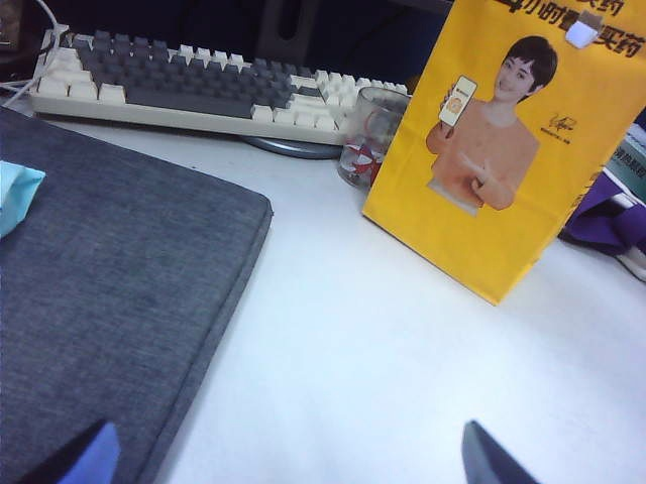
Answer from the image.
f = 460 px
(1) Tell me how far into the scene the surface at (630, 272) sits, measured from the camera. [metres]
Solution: about 0.507 m
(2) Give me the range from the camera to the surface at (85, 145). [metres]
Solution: about 0.361 m
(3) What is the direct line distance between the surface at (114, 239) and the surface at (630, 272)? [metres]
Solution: about 0.515 m
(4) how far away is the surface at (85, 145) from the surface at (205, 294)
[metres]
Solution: about 0.182 m
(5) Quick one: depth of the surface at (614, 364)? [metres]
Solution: about 0.366 m
